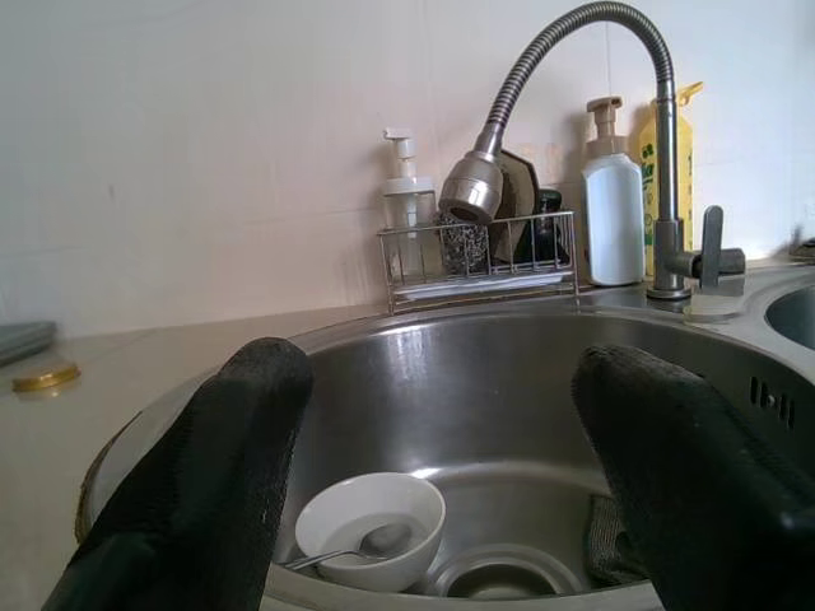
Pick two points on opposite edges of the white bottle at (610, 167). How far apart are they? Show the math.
True span ≈ 18.3 cm
Endpoints: (606, 98), (619, 284)
Apparent span = √((619 − 606)² + (284 − 98)²) = 186 px
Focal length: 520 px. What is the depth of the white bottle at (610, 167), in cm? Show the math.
Depth = focal length × true span / apparent span = 520 × 18.3 / 186 = 51.2 cm
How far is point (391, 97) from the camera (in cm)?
56.2
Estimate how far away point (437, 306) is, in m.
0.54
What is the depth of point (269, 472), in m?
0.08
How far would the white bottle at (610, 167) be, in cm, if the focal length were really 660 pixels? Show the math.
Depth = focal length × true span / apparent span = 660 × 18.3 / 186 = 64.9 cm
